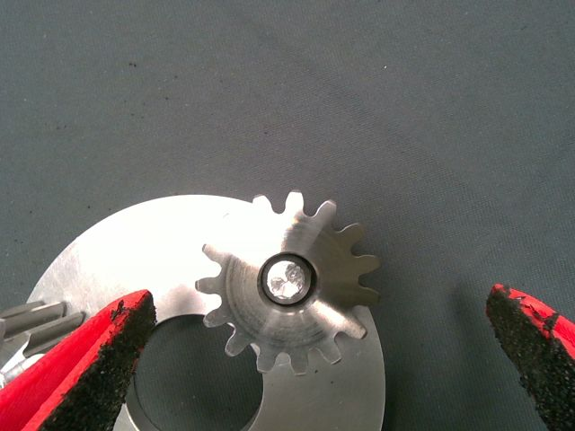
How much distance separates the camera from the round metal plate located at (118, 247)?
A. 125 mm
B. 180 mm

A

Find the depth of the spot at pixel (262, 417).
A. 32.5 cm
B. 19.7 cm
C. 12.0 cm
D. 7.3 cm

C

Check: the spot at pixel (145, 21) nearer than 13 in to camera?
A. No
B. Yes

B

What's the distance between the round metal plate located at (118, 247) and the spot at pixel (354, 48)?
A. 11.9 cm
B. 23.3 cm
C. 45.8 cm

A

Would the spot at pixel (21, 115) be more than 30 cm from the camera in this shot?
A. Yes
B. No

B

